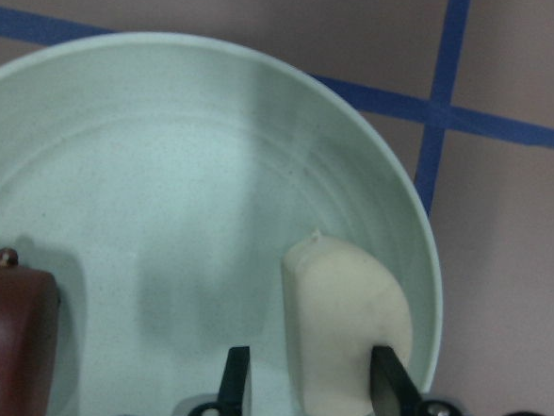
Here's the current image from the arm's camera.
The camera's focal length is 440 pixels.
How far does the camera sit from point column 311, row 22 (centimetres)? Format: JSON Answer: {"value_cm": 16.8}
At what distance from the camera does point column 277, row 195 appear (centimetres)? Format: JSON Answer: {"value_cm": 16.8}
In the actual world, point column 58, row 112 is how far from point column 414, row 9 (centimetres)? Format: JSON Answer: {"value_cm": 14.0}
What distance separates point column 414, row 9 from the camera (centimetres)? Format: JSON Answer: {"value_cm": 17.6}
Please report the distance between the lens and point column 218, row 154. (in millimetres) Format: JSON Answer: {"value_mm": 162}
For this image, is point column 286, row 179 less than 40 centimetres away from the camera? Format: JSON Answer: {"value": true}
